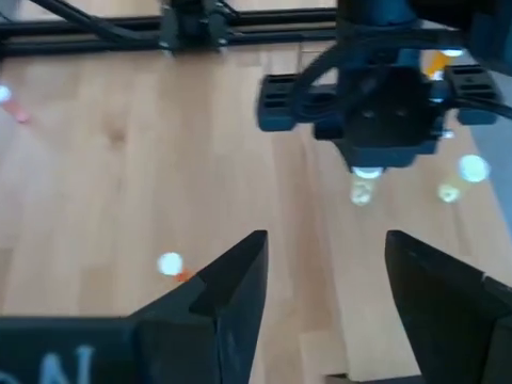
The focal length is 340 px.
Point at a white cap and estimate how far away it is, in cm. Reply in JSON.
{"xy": [475, 166], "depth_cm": 32.7}
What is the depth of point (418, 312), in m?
0.082
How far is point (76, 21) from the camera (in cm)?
58.4
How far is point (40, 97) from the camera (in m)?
0.591
